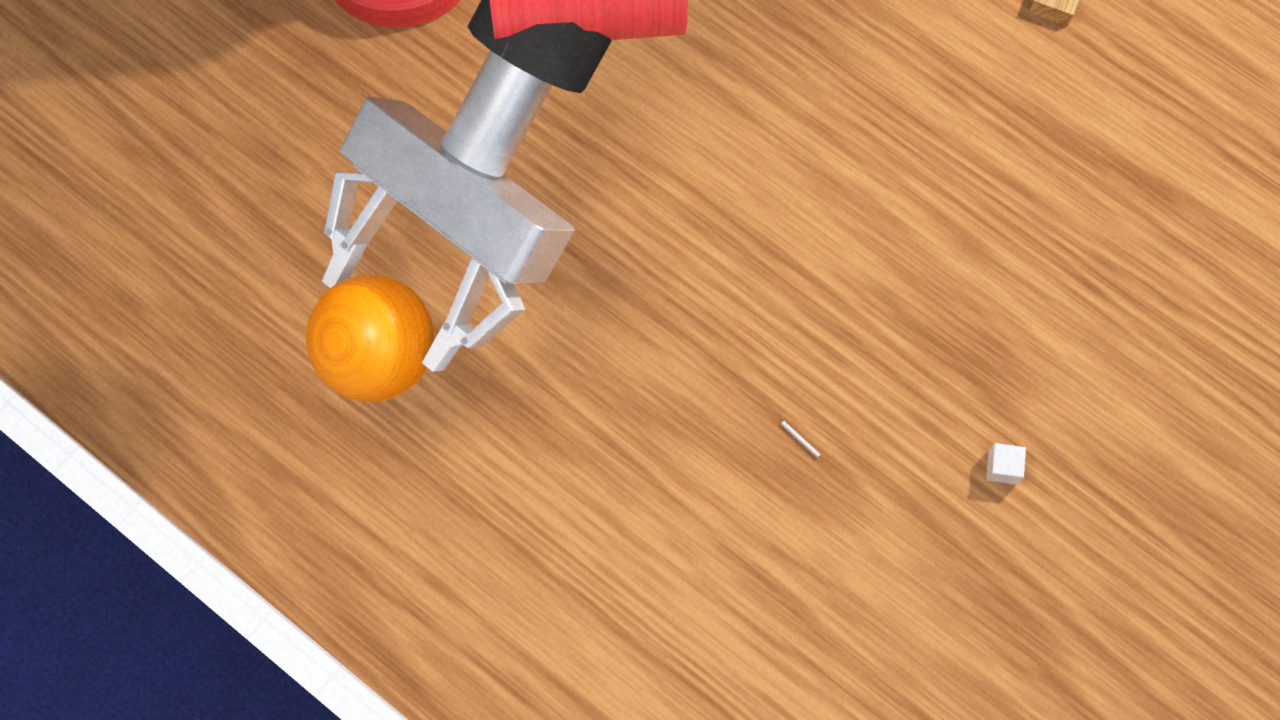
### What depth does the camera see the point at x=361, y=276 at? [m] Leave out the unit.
1.004

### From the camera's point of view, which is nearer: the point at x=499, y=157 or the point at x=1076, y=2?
point at x=499, y=157

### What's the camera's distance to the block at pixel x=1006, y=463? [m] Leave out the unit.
1.192

